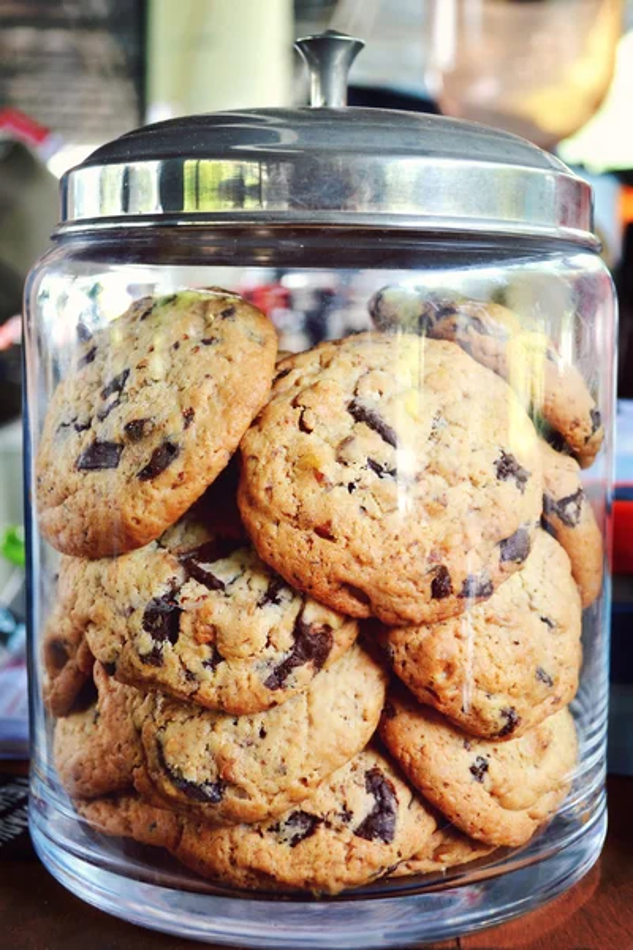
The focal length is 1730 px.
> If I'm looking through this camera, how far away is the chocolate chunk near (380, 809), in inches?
18.2 inches
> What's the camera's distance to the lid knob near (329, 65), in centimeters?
49.4 centimeters
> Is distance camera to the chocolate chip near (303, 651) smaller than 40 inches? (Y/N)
Y
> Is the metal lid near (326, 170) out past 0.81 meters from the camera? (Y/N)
N
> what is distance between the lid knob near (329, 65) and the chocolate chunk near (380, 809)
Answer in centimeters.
21.0 centimeters
